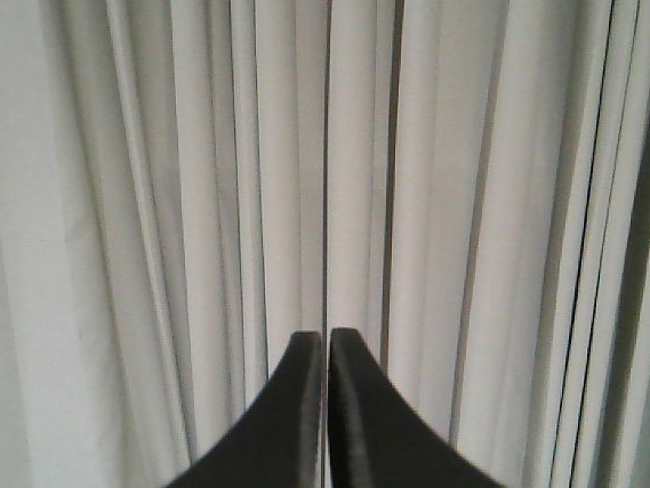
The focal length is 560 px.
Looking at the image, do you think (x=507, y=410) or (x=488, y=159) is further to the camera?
(x=507, y=410)

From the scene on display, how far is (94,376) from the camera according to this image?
0.899 m

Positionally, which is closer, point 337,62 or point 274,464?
point 274,464

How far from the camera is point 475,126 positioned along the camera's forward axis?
34.92 inches

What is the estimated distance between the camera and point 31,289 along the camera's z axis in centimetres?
87.6

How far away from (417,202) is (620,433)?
543mm

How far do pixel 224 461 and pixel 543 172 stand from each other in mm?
910

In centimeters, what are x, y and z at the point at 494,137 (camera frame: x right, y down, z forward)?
(25.8, -16.2, 86.3)

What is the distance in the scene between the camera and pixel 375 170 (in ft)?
3.024

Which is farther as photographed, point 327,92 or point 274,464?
point 327,92

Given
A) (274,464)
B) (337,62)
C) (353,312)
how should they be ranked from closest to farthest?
(274,464) < (337,62) < (353,312)

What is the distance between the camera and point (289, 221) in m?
0.914

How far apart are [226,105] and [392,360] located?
0.510 m

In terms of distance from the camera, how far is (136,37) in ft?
2.782

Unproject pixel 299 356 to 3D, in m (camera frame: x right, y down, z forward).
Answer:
(-0.004, 0.020, 0.102)

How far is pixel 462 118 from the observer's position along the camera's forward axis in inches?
34.74

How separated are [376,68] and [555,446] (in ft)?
2.375

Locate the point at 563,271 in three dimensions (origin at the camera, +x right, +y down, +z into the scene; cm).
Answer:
(38.6, 4.4, 92.2)

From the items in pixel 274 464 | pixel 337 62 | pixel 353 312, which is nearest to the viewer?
pixel 274 464

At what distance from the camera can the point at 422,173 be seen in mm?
889

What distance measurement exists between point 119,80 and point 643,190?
0.823m

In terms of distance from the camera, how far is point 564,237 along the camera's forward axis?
2.974 feet
